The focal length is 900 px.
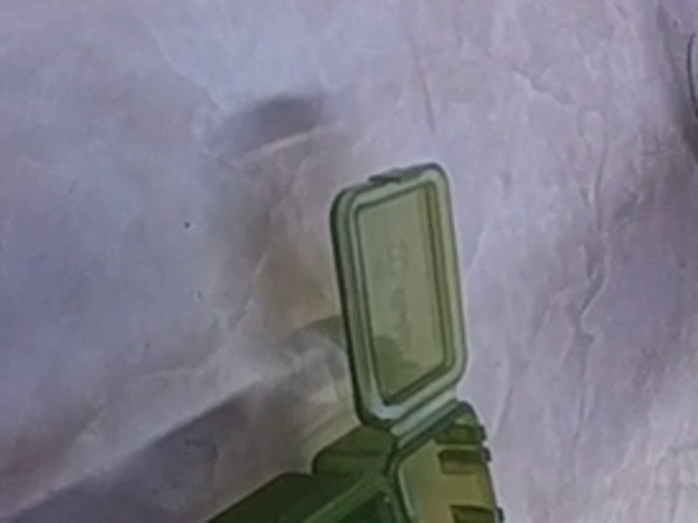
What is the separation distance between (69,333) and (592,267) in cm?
17.3

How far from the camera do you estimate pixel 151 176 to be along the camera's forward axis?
13.8 centimetres

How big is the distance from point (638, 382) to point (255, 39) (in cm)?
18.3

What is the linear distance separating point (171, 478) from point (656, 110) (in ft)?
0.79

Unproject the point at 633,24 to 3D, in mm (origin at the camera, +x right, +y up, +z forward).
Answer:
(101, 84, 301)

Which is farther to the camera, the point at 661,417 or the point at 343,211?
the point at 661,417

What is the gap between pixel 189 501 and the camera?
0.14 meters

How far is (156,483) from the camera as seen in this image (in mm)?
134

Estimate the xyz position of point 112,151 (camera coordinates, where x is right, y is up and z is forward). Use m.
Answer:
(-0.036, 0.017, 0.132)

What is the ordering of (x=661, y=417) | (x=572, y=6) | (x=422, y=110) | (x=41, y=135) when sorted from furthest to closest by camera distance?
(x=661, y=417) > (x=572, y=6) > (x=422, y=110) > (x=41, y=135)

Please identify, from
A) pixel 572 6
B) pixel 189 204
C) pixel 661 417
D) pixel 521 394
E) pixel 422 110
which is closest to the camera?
pixel 189 204

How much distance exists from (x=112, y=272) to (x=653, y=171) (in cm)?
22.5

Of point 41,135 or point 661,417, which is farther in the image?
point 661,417

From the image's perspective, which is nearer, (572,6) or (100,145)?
(100,145)

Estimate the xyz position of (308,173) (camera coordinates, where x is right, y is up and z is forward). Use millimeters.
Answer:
(-7, 16, 165)

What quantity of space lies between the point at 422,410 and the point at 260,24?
0.07 m

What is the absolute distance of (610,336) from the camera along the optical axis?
0.864 ft

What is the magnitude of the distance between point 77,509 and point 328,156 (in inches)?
3.20

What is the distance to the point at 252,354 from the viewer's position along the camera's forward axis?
15.1 cm

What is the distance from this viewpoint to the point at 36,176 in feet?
0.40

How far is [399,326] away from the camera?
0.479 feet

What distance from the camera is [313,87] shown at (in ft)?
0.55

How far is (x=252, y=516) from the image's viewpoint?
129mm
